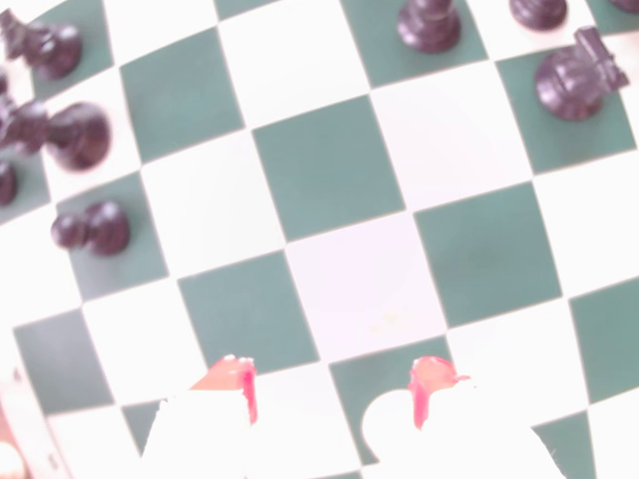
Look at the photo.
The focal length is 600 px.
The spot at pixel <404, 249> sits 170 mm from the camera.
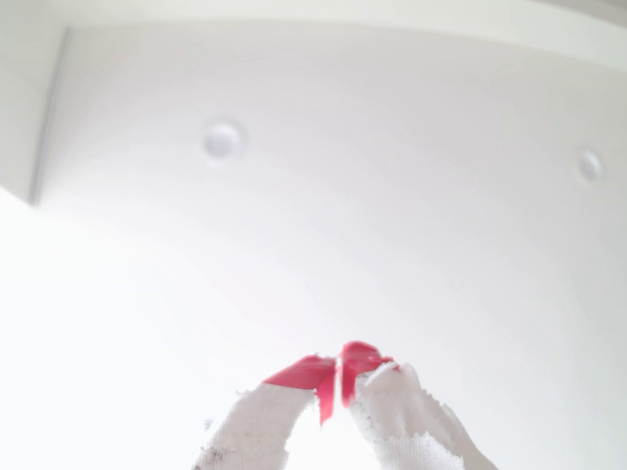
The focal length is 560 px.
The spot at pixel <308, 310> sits 634 mm from the camera.
